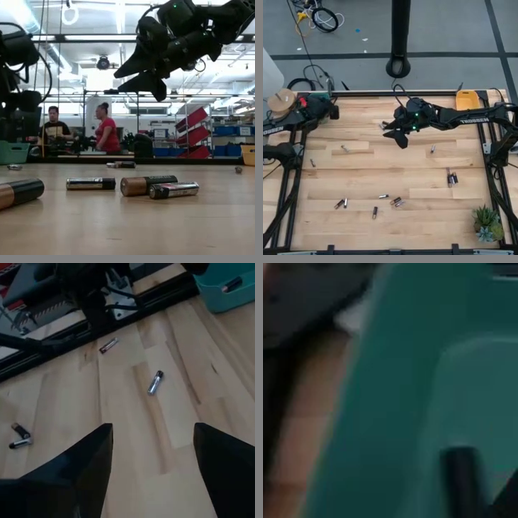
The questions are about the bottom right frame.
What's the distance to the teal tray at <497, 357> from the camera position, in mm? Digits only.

241

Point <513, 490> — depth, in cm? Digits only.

8.0

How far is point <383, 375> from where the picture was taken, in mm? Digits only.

211

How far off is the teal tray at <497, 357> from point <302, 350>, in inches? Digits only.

3.6

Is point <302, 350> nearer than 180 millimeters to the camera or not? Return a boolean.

False

